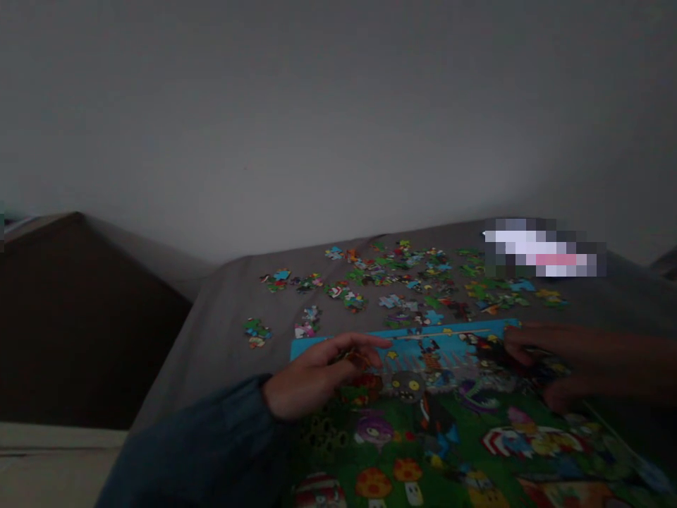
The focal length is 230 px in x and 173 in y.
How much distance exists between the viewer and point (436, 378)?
26.0 cm

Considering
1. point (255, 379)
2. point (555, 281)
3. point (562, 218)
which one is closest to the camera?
point (255, 379)

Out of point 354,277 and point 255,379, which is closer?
point 255,379

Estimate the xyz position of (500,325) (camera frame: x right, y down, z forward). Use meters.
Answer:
(0.205, 0.122, 0.309)

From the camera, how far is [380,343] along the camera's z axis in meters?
0.24

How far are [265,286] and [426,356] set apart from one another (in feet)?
0.97

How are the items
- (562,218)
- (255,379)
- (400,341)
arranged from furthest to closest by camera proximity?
(562,218) → (400,341) → (255,379)

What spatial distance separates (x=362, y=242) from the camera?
1.561 feet

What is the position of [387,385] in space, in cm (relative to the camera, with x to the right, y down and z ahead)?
(5.4, 19.6, 25.7)

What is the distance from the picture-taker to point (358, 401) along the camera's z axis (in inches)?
9.62

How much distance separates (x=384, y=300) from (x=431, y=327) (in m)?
0.08

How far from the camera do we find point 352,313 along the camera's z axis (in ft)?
1.15

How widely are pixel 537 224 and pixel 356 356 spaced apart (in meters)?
0.55

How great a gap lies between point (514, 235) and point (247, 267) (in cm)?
51.9

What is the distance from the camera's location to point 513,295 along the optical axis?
13.59 inches

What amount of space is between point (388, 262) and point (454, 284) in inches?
4.58

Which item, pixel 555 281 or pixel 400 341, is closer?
pixel 400 341

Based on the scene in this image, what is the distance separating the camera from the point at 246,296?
1.329 feet

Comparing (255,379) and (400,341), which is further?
(400,341)

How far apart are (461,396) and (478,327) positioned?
0.11 m

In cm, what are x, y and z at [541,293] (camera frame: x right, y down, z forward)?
(28.3, 7.3, 34.5)

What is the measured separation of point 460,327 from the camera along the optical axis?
0.31 meters

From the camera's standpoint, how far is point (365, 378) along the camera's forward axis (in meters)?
0.27
